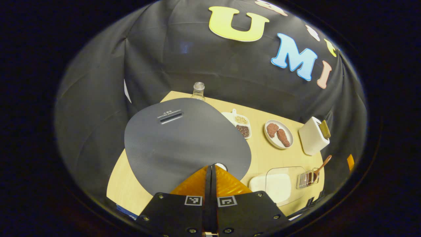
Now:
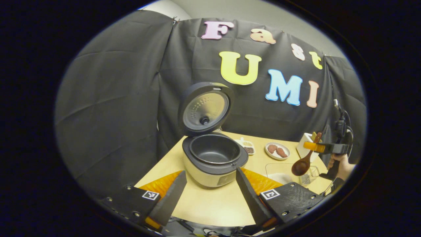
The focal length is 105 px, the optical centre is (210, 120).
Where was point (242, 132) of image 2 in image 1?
[235, 100]
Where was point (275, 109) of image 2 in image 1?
[281, 78]
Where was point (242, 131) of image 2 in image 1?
[235, 99]
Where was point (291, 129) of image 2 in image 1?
[296, 105]
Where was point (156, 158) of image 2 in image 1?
hidden
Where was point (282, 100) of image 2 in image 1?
[291, 69]
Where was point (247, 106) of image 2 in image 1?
[245, 67]
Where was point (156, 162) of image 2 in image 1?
hidden
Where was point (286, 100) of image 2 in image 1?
[297, 71]
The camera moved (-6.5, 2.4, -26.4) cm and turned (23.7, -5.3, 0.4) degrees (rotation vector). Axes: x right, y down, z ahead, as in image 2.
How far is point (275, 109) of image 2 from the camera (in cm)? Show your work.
In image 1: (281, 78)
Lens distortion: too large to triangulate
Depth ≈ 86.4 cm
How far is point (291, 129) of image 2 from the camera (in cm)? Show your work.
In image 1: (296, 105)
Lens distortion: too large to triangulate
Depth ≈ 90.4 cm
